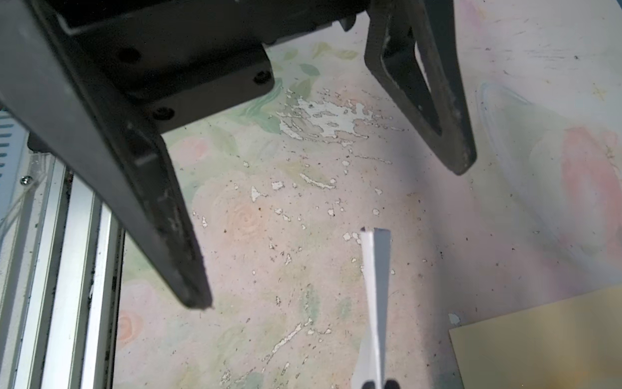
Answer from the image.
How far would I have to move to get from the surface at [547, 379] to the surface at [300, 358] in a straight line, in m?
0.236 m.
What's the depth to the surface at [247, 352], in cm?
31.5 cm.
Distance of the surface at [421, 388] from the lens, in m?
0.289 m.
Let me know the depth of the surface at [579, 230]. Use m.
0.335 m.
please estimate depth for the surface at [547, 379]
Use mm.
282 mm.
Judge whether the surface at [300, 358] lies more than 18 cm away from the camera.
Yep.
